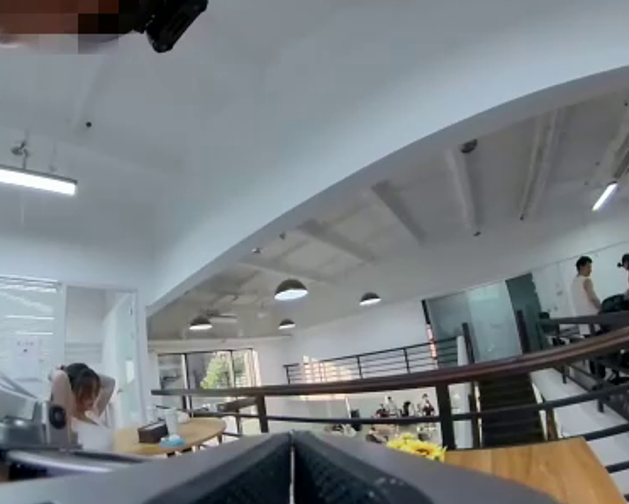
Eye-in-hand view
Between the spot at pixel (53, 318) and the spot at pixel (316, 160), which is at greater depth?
spot at pixel (53, 318)
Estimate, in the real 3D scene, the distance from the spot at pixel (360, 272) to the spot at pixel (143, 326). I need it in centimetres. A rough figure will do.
545
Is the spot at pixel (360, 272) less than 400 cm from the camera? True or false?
false
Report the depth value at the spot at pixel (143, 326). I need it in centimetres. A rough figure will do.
280
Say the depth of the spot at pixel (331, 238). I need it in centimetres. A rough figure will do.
553
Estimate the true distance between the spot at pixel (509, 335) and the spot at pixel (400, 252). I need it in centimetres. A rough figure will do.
352
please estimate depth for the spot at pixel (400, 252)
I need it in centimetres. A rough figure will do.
674
